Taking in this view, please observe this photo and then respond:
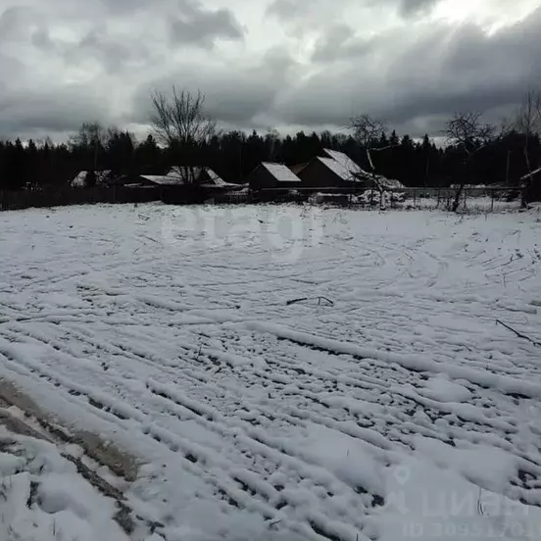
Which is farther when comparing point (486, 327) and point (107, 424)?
point (486, 327)

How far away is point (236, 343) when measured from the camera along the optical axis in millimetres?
5546

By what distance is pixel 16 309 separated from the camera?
677cm

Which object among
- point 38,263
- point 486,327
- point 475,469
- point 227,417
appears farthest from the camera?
point 38,263

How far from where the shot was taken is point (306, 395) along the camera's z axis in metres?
4.32

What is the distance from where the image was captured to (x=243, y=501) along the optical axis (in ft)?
9.75

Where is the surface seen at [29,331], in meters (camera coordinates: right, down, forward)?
(-3.32, 0.84, 5.85)

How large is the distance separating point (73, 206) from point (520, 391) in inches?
1093

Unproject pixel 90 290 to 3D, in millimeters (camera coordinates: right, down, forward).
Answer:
(-3308, 359, 7802)

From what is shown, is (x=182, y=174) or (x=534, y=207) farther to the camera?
(x=182, y=174)

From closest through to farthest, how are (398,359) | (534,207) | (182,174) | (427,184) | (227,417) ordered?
(227,417) < (398,359) < (534,207) < (182,174) < (427,184)

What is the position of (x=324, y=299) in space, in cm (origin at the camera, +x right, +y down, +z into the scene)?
(89, 46, 740)

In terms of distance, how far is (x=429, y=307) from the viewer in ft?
23.1

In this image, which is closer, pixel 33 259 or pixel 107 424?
pixel 107 424

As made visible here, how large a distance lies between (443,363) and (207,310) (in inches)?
134

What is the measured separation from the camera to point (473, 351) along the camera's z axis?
5.33m

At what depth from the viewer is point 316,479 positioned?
319cm

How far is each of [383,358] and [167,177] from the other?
4091 cm

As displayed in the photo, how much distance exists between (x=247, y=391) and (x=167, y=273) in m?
5.16

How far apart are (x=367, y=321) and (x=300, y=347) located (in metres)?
1.36

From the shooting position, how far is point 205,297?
7.43m

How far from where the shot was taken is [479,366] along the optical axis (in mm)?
4940

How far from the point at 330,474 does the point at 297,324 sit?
301 cm
